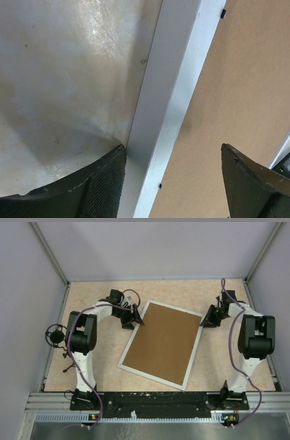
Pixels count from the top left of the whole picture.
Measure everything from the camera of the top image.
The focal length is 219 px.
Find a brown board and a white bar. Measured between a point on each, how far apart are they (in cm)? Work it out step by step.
Brown board: at (248, 96), depth ≈ 20.9 cm
White bar: at (168, 101), depth ≈ 12.0 cm
Offset in the image plane ≈ 7.6 cm
Depth offset = 20.9 - 12.0 = 8.9 cm
Distance = √(offset in the image plane² + depth offset²) = √(7.6² + 8.9²) = 11.7 cm
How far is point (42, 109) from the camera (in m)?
0.100
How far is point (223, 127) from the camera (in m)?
0.206
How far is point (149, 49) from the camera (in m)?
0.120
